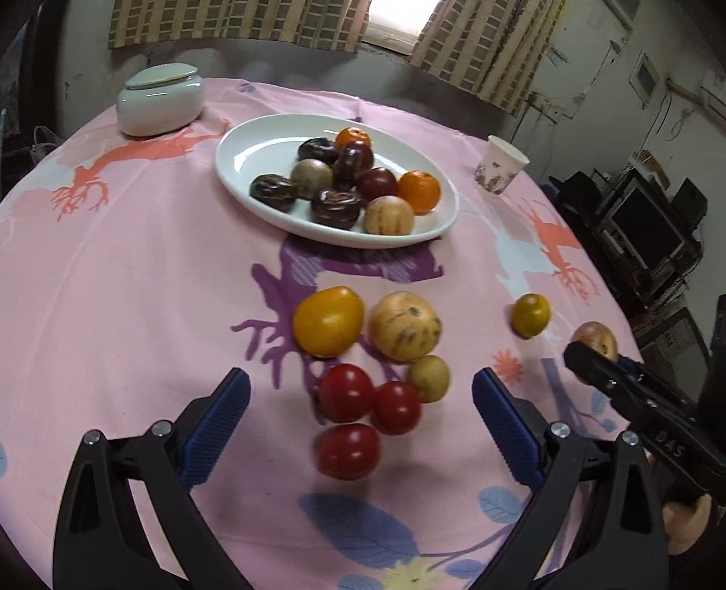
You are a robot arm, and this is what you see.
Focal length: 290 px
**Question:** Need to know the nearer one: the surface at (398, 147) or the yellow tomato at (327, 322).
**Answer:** the yellow tomato at (327, 322)

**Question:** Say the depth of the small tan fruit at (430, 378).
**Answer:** 15.9 cm

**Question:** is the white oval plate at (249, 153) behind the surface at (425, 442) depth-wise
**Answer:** yes

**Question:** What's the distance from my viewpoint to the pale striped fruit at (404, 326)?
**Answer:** 15.9 cm

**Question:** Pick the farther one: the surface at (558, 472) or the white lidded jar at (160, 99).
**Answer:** the white lidded jar at (160, 99)

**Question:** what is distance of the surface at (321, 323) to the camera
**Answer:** 14.8 cm

